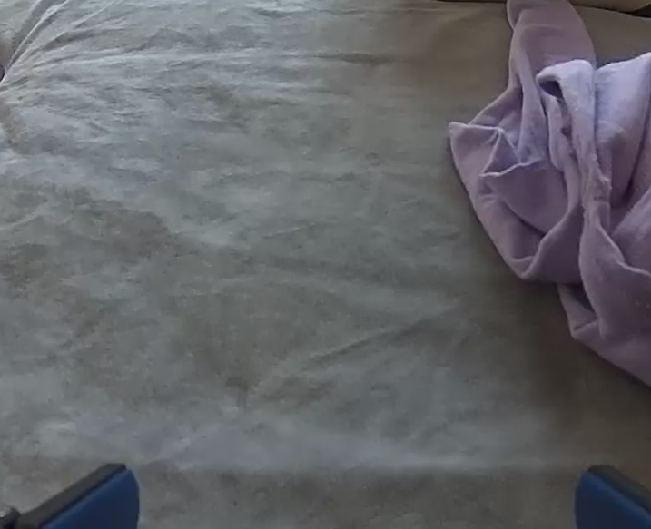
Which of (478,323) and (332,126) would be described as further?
(332,126)

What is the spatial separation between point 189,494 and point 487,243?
14.3 centimetres

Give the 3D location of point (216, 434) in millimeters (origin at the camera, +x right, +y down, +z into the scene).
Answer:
(-33, 50, 196)

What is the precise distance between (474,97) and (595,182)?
162mm

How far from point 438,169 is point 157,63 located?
0.637 feet

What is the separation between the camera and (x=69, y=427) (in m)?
0.198

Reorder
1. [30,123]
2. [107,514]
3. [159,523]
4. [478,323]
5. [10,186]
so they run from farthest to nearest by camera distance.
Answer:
[30,123], [10,186], [478,323], [159,523], [107,514]

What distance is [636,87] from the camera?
21.5 cm

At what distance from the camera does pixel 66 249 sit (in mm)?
262

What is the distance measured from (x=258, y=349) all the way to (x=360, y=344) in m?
0.034

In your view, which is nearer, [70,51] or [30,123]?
[30,123]

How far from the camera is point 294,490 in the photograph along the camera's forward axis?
0.588 ft

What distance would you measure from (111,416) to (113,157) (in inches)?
5.94

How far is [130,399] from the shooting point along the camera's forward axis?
20.7cm

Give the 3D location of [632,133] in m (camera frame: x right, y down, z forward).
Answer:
(0.098, -0.043, 0.201)

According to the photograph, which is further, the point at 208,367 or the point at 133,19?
the point at 133,19

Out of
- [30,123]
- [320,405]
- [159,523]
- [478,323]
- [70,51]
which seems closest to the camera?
[159,523]

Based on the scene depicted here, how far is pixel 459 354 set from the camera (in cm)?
21.5

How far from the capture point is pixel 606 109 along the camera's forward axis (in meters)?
0.213

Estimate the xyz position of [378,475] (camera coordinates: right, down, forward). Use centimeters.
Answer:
(1.4, 5.8, 18.2)

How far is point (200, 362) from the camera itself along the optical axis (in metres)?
0.218

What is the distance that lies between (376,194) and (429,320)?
7.2 centimetres

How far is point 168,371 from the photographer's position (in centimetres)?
21.6
